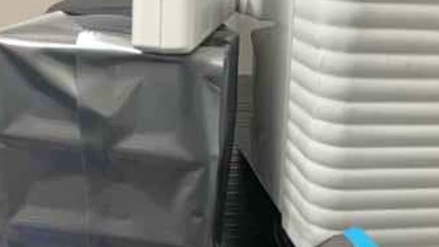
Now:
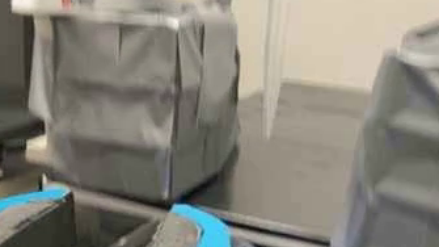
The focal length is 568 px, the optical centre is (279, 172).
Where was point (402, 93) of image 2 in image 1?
[16, 92]
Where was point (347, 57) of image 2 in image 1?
hidden
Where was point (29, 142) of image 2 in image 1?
out of view
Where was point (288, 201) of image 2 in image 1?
out of view
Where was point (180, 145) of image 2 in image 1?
out of view
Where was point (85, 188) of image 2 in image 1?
out of view
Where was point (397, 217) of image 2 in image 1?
out of view
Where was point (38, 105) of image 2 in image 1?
out of view
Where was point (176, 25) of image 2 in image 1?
out of view
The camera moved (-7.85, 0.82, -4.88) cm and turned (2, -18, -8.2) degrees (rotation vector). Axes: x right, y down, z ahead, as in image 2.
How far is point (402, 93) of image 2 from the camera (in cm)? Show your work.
In image 1: (16, 92)
Lens distortion: small
Corrected for the turn = (16, 92) rotated by (-2, 18, 8.2) degrees = (222, 97)
Parallax in x = 222 - 402 = -180 px
Pixels from centre = 222 - 279 = -57 px
Depth = (focal length * move right - pixels from centre * move ahead) / parallax = (568 * (-7.85) - (-57) * (-4.88)) / (-180) = (-4458.8 - 278.16) / (-180) = -4736.96 / (-180) = 26.3 cm
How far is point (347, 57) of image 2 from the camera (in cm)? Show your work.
In image 1: hidden, so can't triangulate
Estimated depth ≈ 85.9 cm
